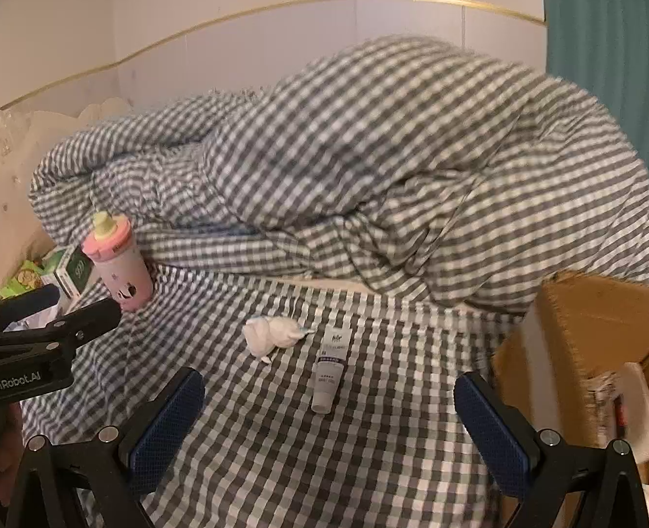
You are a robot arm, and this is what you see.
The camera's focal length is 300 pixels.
in the picture how much farther away the white cream tube @ column 328, row 371 is than the point at column 568, row 407
Measure in cm. Round it. Just the number.
=> 19
Length of the straight line joining the pink sippy bottle @ column 118, row 261 and the white cream tube @ column 328, row 371? Measure in cm. Round it. Just the number.
=> 34
Find the distance between the point at column 563, row 223 and the crumpled white tissue @ column 272, row 335. Measure in cm. Round it. Just the number.
=> 35
For the crumpled white tissue @ column 272, row 335 and the pink sippy bottle @ column 118, row 261, which is farther from the camera?
=> pink sippy bottle
How far back from the lens is the point at column 563, row 223? Measure in cm. Round it. Just the number.
=> 26
Can you measure the point at column 397, row 482 to the point at column 278, row 266? Measure in cm. Round it. Just the number.
=> 33
need distance the point at column 242, row 375 to the point at column 500, row 503
Measure in cm. Round it. Just the number.
=> 30
